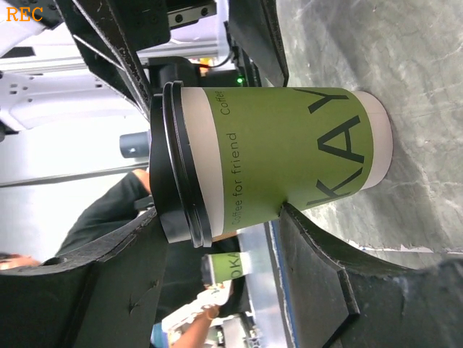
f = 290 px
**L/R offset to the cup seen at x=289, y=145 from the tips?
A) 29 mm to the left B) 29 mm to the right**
B

